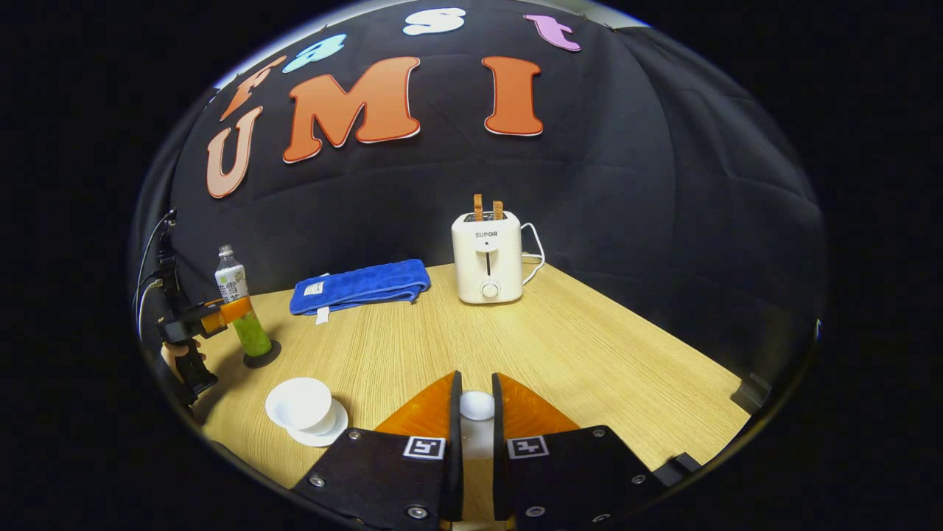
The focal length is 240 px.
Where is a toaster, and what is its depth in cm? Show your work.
Pixel: (486, 240)
Endpoints: (455, 259), (521, 255)
Size in pixels = sqrt((521 - 455)^2 + (259 - 255)^2) = 66 px
Physical size: about 12.0 cm
Depth = focal length * physical size / size in pixels = 240 * 12.0 / 66 = 43.6 cm
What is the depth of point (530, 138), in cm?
54.2
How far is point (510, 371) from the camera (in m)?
0.262
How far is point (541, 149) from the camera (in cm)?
56.2
